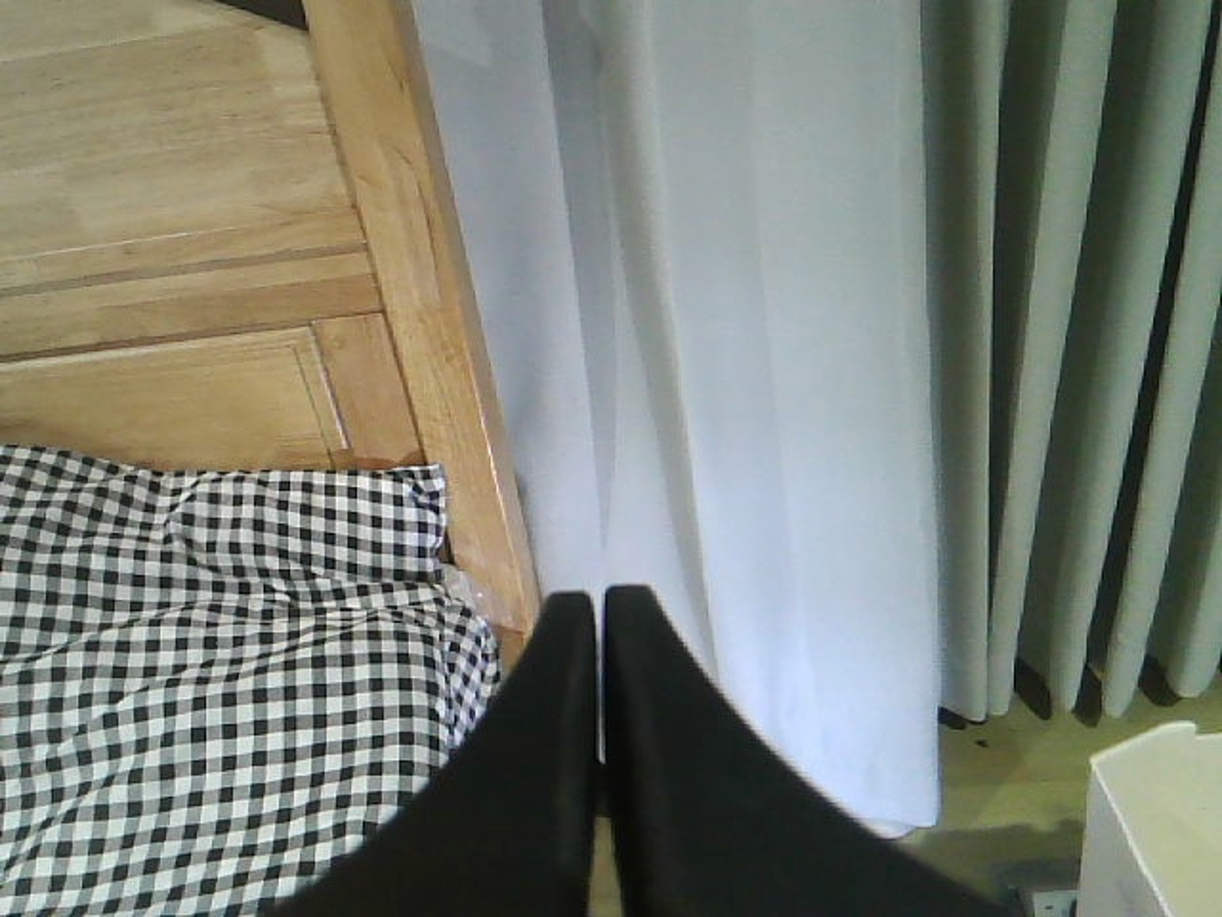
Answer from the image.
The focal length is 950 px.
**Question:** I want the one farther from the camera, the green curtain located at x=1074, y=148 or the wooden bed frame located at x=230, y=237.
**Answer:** The green curtain is further away.

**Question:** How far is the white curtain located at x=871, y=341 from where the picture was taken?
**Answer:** Looks like 86.1 cm.

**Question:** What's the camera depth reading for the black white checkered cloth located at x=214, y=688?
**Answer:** 68.4 cm.

